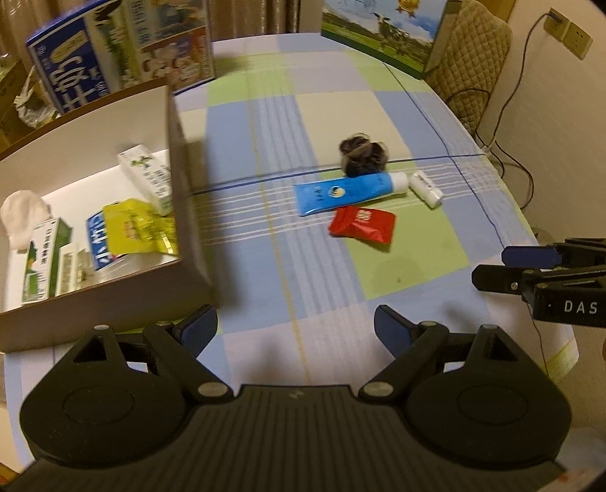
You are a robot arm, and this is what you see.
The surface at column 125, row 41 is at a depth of 27.8 cm.
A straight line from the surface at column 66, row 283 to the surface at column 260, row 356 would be 23.0 cm long.
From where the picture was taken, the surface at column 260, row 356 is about 24.6 cm away.
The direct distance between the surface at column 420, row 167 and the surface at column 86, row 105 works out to 45.4 cm.
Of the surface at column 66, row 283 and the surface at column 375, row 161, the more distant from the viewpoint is the surface at column 375, row 161.
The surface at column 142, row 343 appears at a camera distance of 8.3 cm.
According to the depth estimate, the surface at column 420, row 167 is 37.1 cm from the camera.
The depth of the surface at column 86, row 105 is 24.2 cm.
